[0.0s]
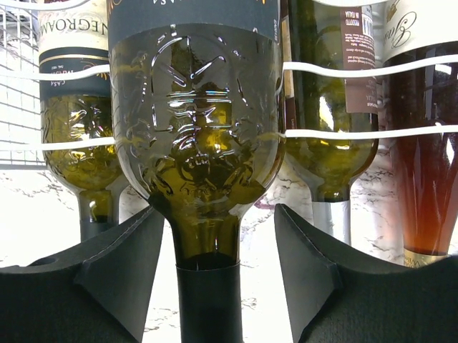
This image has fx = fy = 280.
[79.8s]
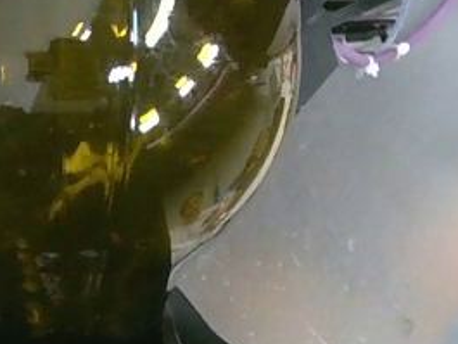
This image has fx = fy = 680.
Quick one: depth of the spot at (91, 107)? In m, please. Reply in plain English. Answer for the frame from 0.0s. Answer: The spot at (91, 107) is at a depth of 0.188m.
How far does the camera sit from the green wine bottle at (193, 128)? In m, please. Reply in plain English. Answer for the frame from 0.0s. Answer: The estimated depth of the green wine bottle at (193, 128) from the camera is 0.094m.
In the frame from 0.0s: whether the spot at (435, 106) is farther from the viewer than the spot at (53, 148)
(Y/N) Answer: Y
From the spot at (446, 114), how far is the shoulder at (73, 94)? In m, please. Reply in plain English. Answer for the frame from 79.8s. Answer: As the crow flies, the spot at (446, 114) to the shoulder at (73, 94) is 0.504m.
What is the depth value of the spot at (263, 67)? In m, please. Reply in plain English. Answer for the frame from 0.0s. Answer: From where the picture was taken, the spot at (263, 67) is about 0.101m away.
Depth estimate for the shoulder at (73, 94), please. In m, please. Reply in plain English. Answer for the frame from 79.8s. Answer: The image puts the shoulder at (73, 94) at a depth of 0.080m.
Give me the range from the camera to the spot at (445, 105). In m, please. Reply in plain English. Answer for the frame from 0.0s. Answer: The camera is separated from the spot at (445, 105) by 0.200m.
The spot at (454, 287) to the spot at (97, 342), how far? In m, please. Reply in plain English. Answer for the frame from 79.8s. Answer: Measured in 3D, the distance from the spot at (454, 287) to the spot at (97, 342) is 0.576m.
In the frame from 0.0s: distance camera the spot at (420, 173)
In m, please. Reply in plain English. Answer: The camera is separated from the spot at (420, 173) by 0.215m.
